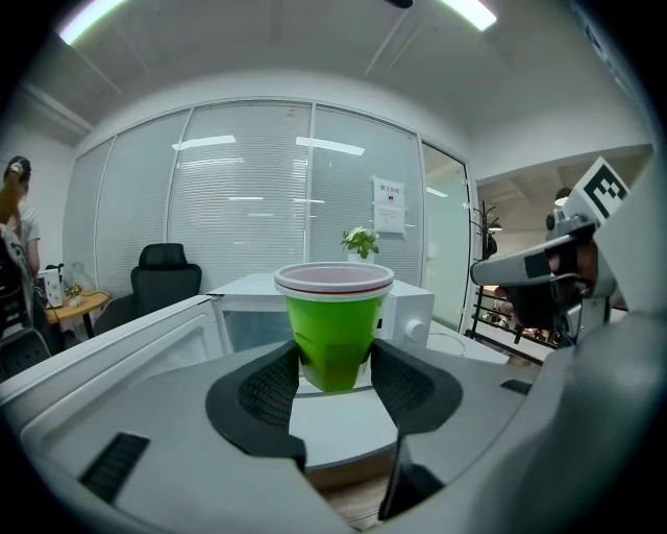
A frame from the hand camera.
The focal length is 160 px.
depth reading for the green cup at [335, 325] = 0.07 m
depth to the surface at [414, 207] = 1.39 m
depth of the surface at [350, 184] = 1.21 m
